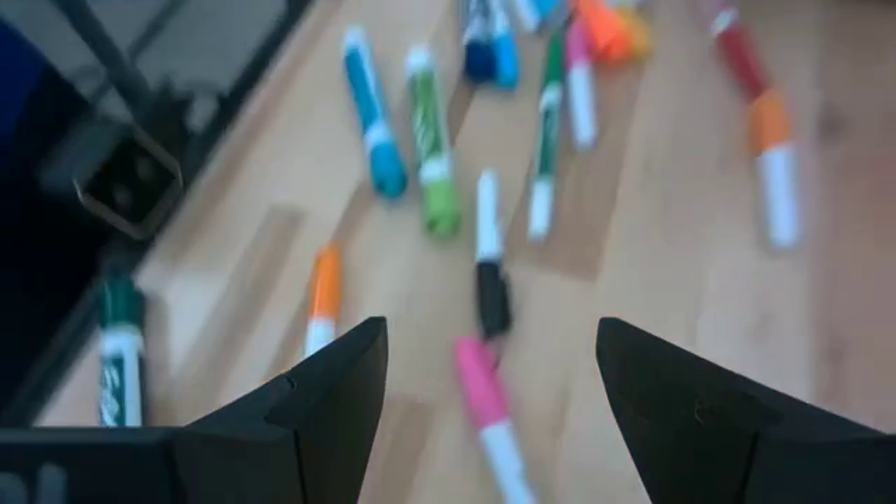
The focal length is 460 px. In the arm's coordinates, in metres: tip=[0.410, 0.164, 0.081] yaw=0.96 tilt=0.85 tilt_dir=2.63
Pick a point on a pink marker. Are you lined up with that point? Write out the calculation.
Pink marker: pixel (478, 363)
Where the gripper would land if it went straight down: (498, 397)
Gap right in the picture ≈ -0.008 m
Gap up in the picture ≈ 0.014 m
Picture right, in the arm's axes = (cos(yaw), sin(yaw)) = (cos(0.96), sin(0.96)) = (0.574, 0.819)
Picture up, in the arm's axes = (-sin(yaw), cos(yaw)) = (-0.819, 0.574)
Move = gap right × picture right + gap up × picture up = -0.008 × (0.574, 0.819) + 0.014 × (-0.819, 0.574) = (-0.016, 0.001) m
Goal = tip + move = (0.410, 0.164) + (-0.016, 0.001) = (0.394, 0.165) m
Length of the move = √((-0.016)² + 0.001²) = 0.016 m
Lined up (within 0.02 m)? 0.016 < 0.02, so yes
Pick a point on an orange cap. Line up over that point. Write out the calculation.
Orange cap: pixel (328, 263)
Where the gripper would land if it went straight down: (498, 397)
Gap right in the picture ≈ -0.079 m
Gap up in the picture ≈ 0.063 m
Picture right, in the arm's axes = (cos(yaw), sin(yaw)) = (cos(0.96), sin(0.96)) = (0.574, 0.819)
Picture up, in the arm's axes = (-sin(yaw), cos(yaw)) = (-0.819, 0.574)
Move = gap right × picture right + gap up × picture up = -0.079 × (0.574, 0.819) + 0.063 × (-0.819, 0.574) = (-0.097, -0.029) m
Goal = tip + move = (0.410, 0.164) + (-0.097, -0.029) = (0.313, 0.135) m
Length of the move = √((-0.097)² + (-0.029)²) = 0.101 m
Already lined up (within 0.02 m)? 0.101 ≥ 0.02, so no
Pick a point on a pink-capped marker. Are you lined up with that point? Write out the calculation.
Pink-capped marker: pixel (580, 72)
Where the gripper would land if it went straight down: (498, 397)
Gap right in the picture ≈ 0.053 m
Gap up in the picture ≈ 0.172 m
Picture right, in the arm's axes = (cos(yaw), sin(yaw)) = (cos(0.96), sin(0.96)) = (0.574, 0.819)
Picture up, in the arm's axes = (-sin(yaw), cos(yaw)) = (-0.819, 0.574)
Move = gap right × picture right + gap up × picture up = 0.053 × (0.574, 0.819) + 0.172 × (-0.819, 0.574) = (-0.110, 0.142) m
Goal = tip + move = (0.410, 0.164) + (-0.110, 0.142) = (0.300, 0.306) m
Length of the move = √((-0.110)² + 0.142²) = 0.180 m
Lined up (within 0.02 m)? 0.180 ≥ 0.02, so no
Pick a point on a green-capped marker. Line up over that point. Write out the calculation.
Green-capped marker: pixel (427, 112)
Where the gripper would land if it went straight down: (498, 397)
Gap right in the picture ≈ -0.030 m
Gap up in the picture ≈ 0.145 m
Picture right, in the arm's axes = (cos(yaw), sin(yaw)) = (cos(0.96), sin(0.96)) = (0.574, 0.819)
Picture up, in the arm's axes = (-sin(yaw), cos(yaw)) = (-0.819, 0.574)
Move = gap right × picture right + gap up × picture up = -0.030 × (0.574, 0.819) + 0.145 × (-0.819, 0.574) = (-0.136, 0.059) m
Goal = tip + move = (0.410, 0.164) + (-0.136, 0.059) = (0.274, 0.223) m
Length of the move = √((-0.136)² + 0.059²) = 0.148 m
Already lined up (within 0.02 m)? 0.148 ≥ 0.02, so no
